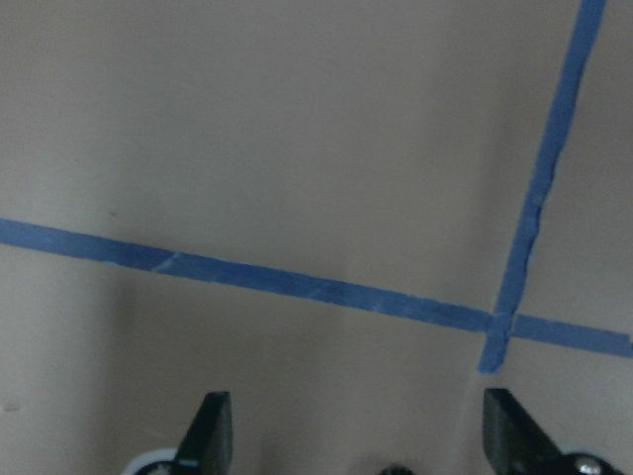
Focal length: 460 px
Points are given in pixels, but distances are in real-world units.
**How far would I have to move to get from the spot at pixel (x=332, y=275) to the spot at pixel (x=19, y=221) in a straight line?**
Approximately 11.9 cm

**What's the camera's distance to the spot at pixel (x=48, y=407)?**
Approximately 17.8 cm

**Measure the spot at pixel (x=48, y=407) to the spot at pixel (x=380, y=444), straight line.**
Approximately 13.0 cm

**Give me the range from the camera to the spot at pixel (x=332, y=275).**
Approximately 17.5 cm

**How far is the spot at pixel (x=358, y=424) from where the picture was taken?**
Approximately 18.1 cm

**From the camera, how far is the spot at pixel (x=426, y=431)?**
Approximately 18.2 cm

